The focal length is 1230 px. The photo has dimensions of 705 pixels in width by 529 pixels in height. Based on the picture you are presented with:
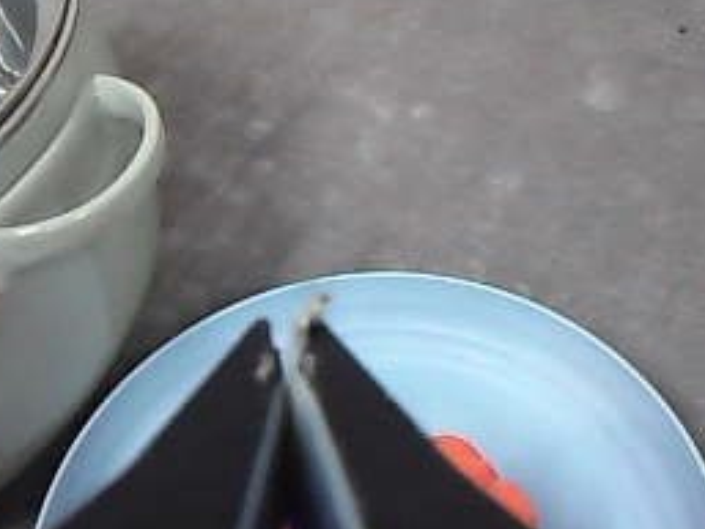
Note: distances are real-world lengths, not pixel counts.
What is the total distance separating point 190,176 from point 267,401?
0.408 m

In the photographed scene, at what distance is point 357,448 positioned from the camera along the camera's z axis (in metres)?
0.101

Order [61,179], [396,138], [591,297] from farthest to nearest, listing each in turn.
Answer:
[396,138] > [591,297] > [61,179]

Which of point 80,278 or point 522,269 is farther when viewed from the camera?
point 522,269

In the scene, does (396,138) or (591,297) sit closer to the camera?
(591,297)

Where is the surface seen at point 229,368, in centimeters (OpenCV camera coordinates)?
(-1.1, 1.0, 11.6)

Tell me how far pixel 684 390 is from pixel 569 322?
4.6 cm

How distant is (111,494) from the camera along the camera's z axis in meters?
0.093

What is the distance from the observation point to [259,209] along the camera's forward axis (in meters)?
0.494

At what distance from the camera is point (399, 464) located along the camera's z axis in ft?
0.324

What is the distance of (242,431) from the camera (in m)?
0.103

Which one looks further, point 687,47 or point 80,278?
point 687,47

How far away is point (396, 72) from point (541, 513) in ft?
0.725

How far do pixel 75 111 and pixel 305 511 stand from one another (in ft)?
0.897

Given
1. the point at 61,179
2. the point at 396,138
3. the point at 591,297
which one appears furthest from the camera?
the point at 396,138

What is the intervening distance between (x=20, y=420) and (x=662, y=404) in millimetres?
194

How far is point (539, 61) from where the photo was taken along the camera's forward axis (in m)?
0.536

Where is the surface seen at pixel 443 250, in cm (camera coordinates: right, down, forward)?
(3.4, -0.5, 47.1)

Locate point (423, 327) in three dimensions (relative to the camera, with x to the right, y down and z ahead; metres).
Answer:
(0.024, 0.021, 0.429)

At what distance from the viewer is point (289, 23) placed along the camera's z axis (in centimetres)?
57.2

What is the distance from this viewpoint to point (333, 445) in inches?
3.99

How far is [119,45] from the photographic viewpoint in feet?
1.882

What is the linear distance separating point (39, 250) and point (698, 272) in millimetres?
240
